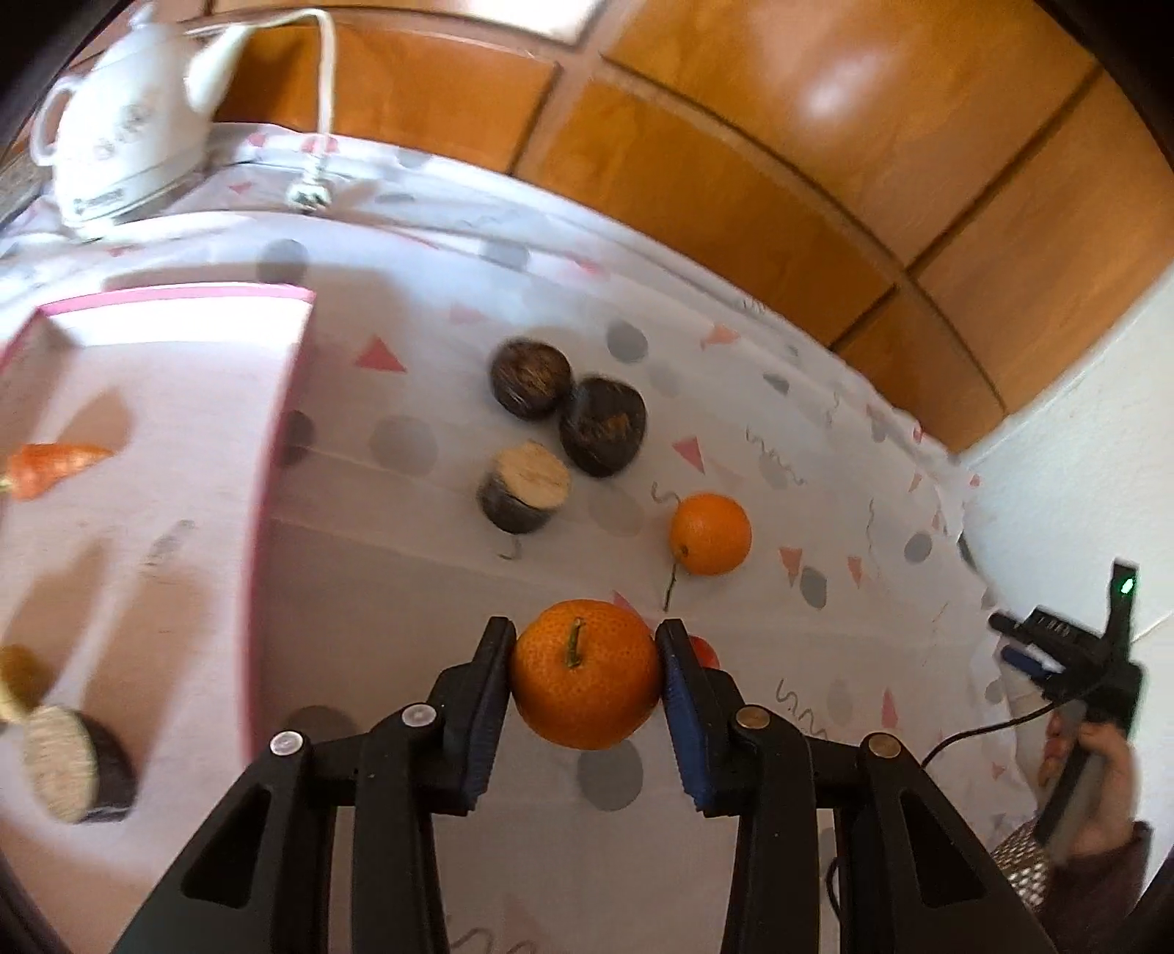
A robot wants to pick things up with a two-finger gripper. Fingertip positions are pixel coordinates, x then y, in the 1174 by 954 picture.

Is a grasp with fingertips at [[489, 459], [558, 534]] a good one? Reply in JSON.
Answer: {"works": true}

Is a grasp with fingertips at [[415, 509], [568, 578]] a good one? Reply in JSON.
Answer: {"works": false, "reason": "misses"}

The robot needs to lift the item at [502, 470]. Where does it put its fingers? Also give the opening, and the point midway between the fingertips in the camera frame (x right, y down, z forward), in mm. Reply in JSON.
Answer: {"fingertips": [[470, 459], [572, 529]], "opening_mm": 53, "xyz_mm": [-26, -7, 189]}

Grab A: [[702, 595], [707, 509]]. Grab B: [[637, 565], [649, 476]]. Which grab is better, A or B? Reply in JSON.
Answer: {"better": "A", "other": "misses"}

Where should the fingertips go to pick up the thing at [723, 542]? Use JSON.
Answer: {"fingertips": [[662, 491], [732, 595]]}

